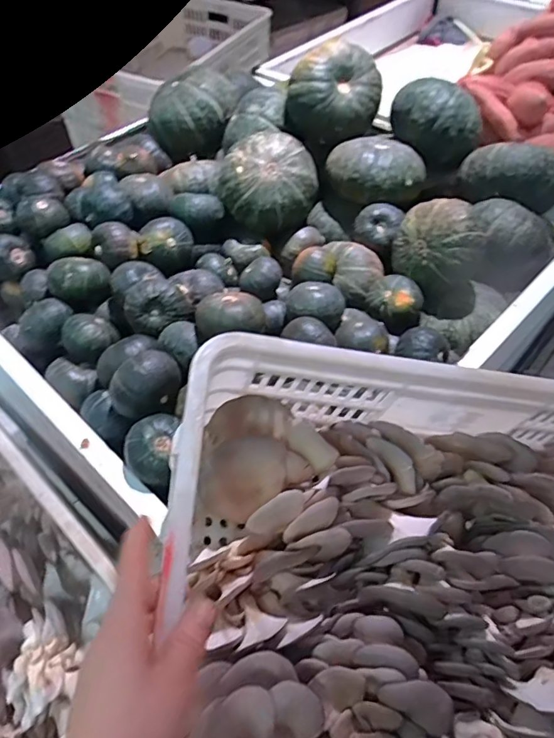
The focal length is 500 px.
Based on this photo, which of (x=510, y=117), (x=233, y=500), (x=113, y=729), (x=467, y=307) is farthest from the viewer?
(x=510, y=117)

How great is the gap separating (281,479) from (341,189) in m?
0.662

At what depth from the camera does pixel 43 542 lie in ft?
2.149

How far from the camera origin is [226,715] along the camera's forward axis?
36.6 cm

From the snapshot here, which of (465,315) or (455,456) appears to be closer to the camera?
(455,456)

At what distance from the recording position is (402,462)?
53.3 cm

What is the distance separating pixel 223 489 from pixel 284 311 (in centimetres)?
38.6

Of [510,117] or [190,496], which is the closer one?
[190,496]

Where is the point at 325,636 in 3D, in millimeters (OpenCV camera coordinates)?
(42, 235, 440)

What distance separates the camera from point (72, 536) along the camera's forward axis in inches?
22.25

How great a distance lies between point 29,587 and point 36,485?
141mm

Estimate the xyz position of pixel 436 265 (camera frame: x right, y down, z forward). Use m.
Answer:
(0.264, -0.172, 0.830)

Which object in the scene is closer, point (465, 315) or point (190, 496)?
point (190, 496)

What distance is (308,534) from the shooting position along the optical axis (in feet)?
1.509

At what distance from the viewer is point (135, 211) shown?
92.4 cm

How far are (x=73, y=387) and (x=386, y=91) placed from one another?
6.376ft

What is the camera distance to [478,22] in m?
1.757

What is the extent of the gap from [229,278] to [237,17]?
1.234 metres

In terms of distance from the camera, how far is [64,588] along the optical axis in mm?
615

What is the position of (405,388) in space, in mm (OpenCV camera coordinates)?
(133, 20, 518)

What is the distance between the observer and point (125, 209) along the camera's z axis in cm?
90.3

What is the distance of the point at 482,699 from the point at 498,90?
1.131 metres

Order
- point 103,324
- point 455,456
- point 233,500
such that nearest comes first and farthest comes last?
point 233,500 < point 455,456 < point 103,324
